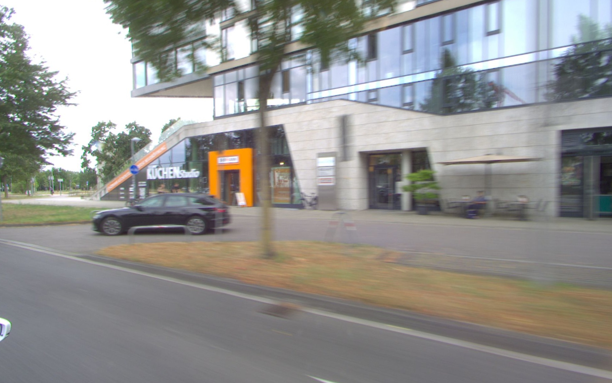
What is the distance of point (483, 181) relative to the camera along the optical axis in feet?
53.2

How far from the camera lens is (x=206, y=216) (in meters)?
11.7

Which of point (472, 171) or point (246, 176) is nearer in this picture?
point (472, 171)

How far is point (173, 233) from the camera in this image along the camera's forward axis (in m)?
12.0

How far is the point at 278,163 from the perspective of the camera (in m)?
37.3

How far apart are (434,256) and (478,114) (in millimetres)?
11147

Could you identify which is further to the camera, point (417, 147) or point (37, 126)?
point (37, 126)

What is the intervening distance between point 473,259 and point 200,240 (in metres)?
7.86

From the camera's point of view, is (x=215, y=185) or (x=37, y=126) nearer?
(x=37, y=126)

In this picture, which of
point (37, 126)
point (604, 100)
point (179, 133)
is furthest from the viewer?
point (179, 133)

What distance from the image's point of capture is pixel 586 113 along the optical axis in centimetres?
1417

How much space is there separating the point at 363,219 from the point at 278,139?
73.3ft

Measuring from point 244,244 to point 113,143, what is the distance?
7832cm

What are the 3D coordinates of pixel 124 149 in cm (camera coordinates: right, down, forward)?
(-4098, -900, 7398)

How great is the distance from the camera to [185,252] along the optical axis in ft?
25.0

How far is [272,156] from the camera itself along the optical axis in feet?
22.3

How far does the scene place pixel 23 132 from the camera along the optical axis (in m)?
18.0

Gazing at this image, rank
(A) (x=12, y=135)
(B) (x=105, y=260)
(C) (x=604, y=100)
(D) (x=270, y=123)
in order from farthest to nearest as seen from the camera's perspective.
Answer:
(A) (x=12, y=135) → (C) (x=604, y=100) → (B) (x=105, y=260) → (D) (x=270, y=123)

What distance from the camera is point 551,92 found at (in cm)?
474

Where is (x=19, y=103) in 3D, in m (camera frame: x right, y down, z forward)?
(-16.37, -4.83, 18.71)

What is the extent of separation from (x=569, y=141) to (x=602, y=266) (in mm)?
10128

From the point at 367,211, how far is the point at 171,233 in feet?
38.3

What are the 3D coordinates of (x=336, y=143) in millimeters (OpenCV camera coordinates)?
(1866, -2859, 20284)
